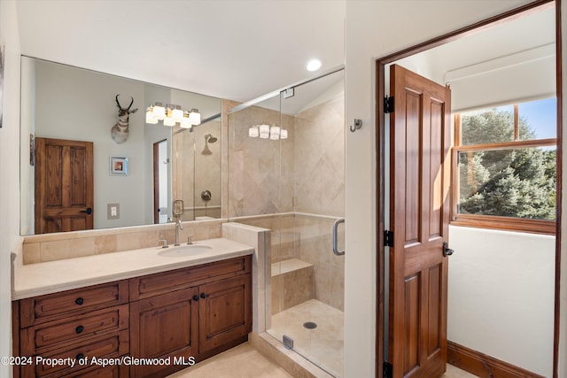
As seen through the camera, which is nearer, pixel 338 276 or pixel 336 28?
pixel 336 28

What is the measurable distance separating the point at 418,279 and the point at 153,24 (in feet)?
8.40

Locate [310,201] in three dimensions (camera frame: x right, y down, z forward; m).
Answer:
(0.29, 0.13, 2.87)

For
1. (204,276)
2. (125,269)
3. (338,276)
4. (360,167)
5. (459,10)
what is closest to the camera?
(459,10)

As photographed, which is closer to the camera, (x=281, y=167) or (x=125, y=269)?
(x=125, y=269)

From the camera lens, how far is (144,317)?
195 cm

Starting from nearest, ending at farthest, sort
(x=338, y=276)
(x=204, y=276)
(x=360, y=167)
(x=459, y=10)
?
(x=459, y=10) → (x=360, y=167) → (x=204, y=276) → (x=338, y=276)

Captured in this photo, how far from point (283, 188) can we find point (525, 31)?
88.9 inches

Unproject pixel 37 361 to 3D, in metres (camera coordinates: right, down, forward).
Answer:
(-1.43, 1.00, 1.56)

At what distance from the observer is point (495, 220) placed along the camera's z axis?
2.03 m

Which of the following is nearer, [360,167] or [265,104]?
[360,167]

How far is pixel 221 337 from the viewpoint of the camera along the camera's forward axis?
2344 millimetres

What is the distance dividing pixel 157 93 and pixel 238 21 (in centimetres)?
109

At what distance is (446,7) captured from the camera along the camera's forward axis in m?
1.23

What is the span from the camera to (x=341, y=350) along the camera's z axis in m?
2.23

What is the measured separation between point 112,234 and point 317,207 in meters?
1.91

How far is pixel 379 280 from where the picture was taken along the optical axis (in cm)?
155

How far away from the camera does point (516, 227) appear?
1.90 meters

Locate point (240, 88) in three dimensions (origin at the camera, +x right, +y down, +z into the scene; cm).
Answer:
(-46, -108, 289)

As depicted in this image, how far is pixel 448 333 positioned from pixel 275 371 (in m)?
1.46

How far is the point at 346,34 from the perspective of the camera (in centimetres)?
165

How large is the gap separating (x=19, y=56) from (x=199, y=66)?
1229mm

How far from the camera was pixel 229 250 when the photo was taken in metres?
2.46
